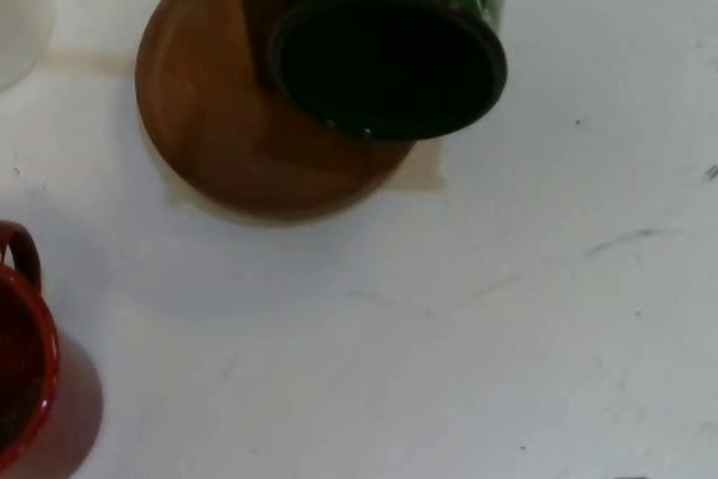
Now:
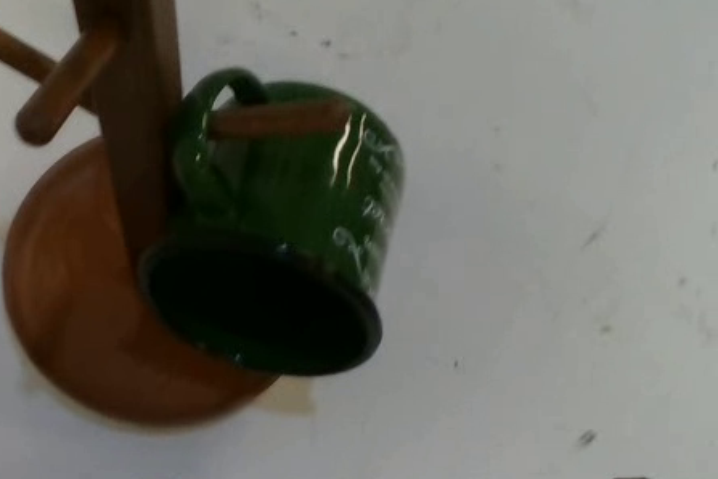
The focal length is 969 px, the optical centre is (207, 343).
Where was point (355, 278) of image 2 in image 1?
[478, 14]
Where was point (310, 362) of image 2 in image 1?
[438, 121]
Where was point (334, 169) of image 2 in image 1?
out of view
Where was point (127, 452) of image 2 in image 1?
[271, 245]
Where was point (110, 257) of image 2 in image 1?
[232, 69]
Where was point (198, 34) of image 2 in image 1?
out of view
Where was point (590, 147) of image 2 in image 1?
out of view
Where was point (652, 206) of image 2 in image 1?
out of view
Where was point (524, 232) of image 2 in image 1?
out of view
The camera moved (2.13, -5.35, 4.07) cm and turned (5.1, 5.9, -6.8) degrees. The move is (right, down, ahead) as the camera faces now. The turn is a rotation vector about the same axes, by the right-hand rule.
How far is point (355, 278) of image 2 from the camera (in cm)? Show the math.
Match in image 1: (478, 14)
Lens distortion: small
Corrected for the turn = (478, 14) rotated by (-5.1, -5.9, 6.8) degrees = (398, 141)
Parallax in y = 141 - 278 = -137 px
Pixels from centre = 141 - 343 = -202 px
Depth = (focal length · move down - pixels from centre · move ahead) / parallax = (969 · (-5.35) - (-202) · 4.07) / (-137) = (-5184.15 - (-822.14)) / (-137) = -4362.01 / (-137) = 31.8 cm
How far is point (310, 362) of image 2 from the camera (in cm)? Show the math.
Match in image 1: (438, 121)
Lens distortion: small
Corrected for the turn = (438, 121) rotated by (-5.1, -5.9, 6.8) degrees = (351, 235)
Parallax in y = 235 - 362 = -127 px
Pixels from centre = 235 - 343 = -108 px
Depth = (focal length · move down - pixels from centre · move ahead) / parallax = (969 · (-5.35) - (-108) · 4.07) / (-127) = (-5184.15 - (-439.56)) / (-127) = -4744.59 / (-127) = 37.4 cm
